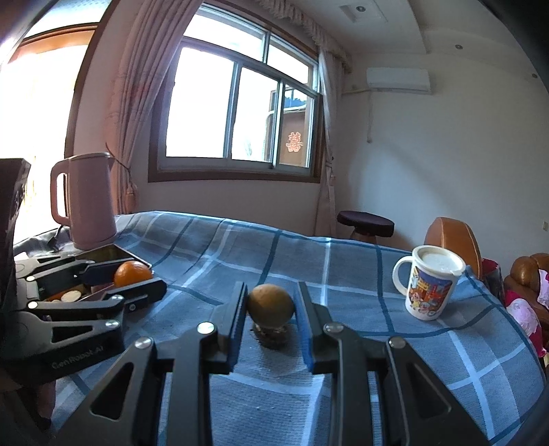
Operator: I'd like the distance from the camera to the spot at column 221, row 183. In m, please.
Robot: About 1.477 m
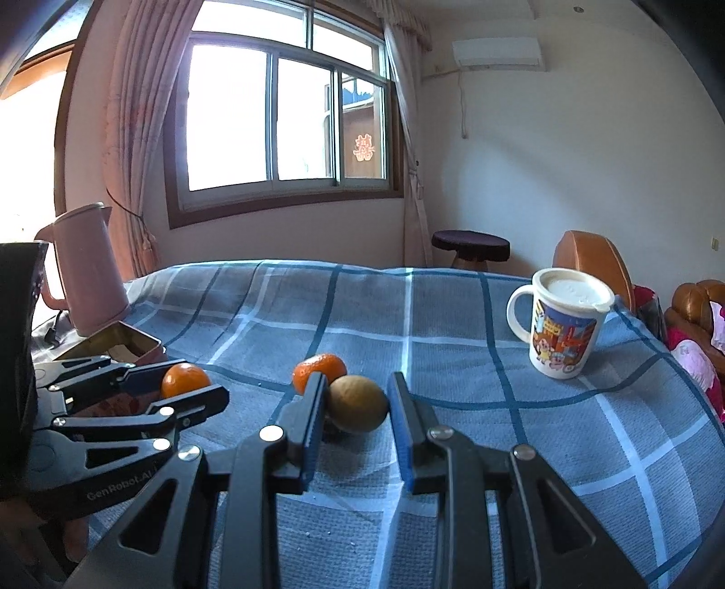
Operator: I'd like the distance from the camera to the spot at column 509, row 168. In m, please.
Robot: About 1.819 m
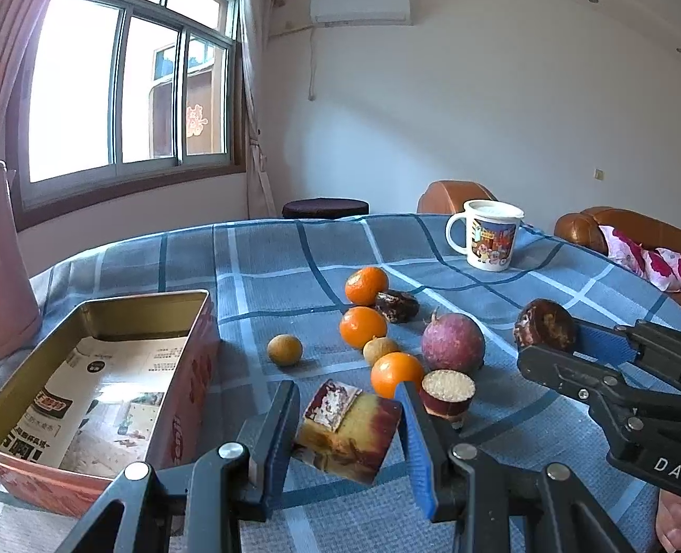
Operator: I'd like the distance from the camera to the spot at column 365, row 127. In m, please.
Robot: About 2.413 m
